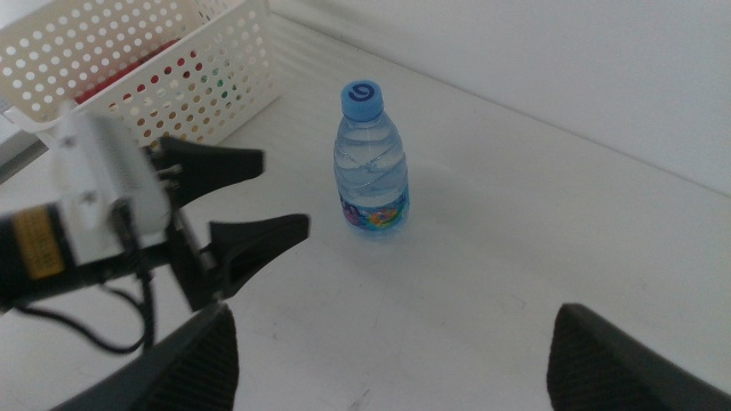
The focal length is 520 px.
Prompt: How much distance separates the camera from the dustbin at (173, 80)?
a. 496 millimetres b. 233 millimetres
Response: a. 496 millimetres

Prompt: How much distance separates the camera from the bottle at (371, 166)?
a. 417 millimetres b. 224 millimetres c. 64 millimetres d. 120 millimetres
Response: a. 417 millimetres

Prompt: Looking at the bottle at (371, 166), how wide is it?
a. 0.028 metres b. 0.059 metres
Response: b. 0.059 metres

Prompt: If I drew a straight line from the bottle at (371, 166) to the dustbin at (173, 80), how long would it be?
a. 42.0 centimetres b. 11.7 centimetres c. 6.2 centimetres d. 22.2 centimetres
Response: d. 22.2 centimetres

